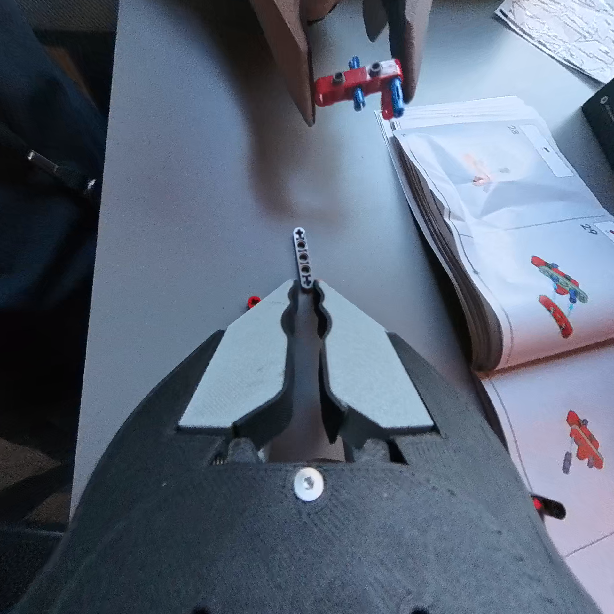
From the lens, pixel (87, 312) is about 23.1 centimeters away.
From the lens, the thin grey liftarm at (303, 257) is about 15.9 centimeters away.
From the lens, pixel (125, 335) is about 13.8 centimeters away.
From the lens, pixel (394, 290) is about 16.0 centimeters away.
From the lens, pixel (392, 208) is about 17.4 centimeters away.
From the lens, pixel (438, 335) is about 15.6 centimeters away.
